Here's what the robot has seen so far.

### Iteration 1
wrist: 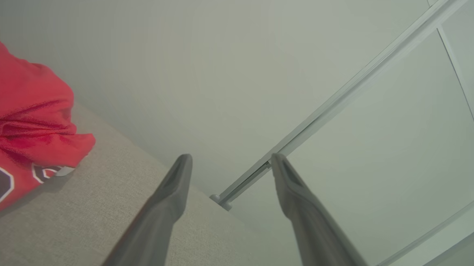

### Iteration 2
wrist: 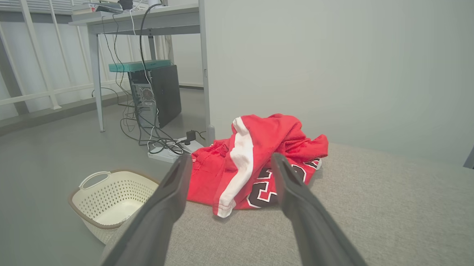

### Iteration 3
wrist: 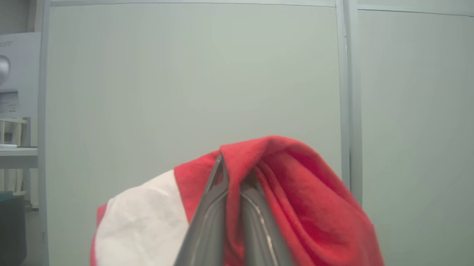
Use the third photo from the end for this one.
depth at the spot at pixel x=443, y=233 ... 0.988 meters.
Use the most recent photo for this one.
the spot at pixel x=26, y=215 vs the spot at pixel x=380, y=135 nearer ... The spot at pixel x=380, y=135.
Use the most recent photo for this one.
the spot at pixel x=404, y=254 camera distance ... 0.619 meters.
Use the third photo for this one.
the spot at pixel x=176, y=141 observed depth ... 0.615 meters.
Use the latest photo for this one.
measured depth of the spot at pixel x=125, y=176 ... 0.596 meters.
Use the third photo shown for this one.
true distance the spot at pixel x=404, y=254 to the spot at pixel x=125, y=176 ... 0.934 meters.
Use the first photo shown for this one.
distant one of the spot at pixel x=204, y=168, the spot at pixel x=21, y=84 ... The spot at pixel x=204, y=168.
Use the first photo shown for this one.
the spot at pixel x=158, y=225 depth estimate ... 0.066 meters.
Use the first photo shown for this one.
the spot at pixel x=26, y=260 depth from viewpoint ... 0.150 meters.
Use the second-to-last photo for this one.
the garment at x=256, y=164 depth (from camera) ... 0.277 meters.
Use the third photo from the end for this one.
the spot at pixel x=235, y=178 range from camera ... 0.777 meters.
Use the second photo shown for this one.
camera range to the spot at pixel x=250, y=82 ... 0.813 meters.
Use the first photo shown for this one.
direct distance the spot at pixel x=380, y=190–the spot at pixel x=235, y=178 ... 0.656 meters.
